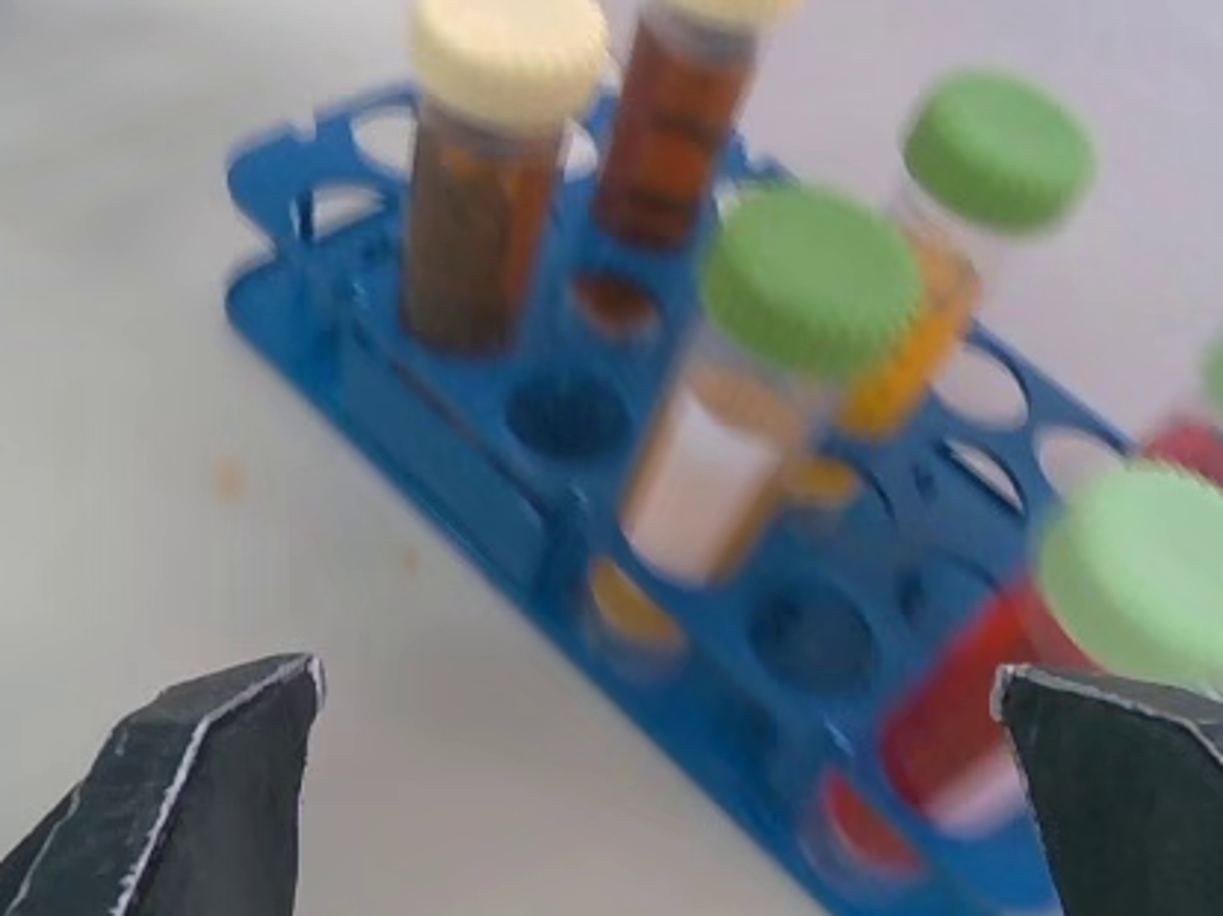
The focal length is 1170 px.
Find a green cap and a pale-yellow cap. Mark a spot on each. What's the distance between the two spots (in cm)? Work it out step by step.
Green cap: pixel (807, 279), depth ≈ 17.4 cm
Pale-yellow cap: pixel (506, 28), depth ≈ 19.9 cm
Difference in the image plane ≈ 6.8 cm
Depth difference = 19.9 - 17.4 = 2.5 cm
Straight-line distance = √(difference in the image plane² + depth difference²) = √(6.8² + 2.5²) = 7.2 cm
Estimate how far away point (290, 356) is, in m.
0.287
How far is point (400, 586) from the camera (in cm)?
27.5
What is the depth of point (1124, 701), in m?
0.085
